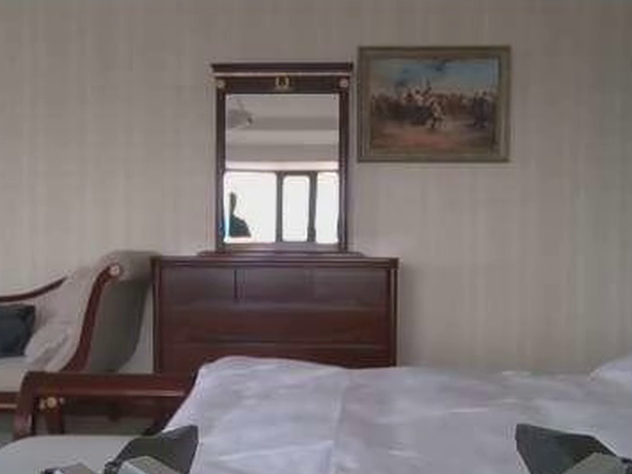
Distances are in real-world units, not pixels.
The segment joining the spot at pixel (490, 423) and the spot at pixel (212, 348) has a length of 227 cm.
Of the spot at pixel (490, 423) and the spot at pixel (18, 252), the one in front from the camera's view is the spot at pixel (490, 423).
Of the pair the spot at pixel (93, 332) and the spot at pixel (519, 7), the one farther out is the spot at pixel (519, 7).
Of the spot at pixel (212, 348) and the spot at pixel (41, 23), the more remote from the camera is the spot at pixel (41, 23).
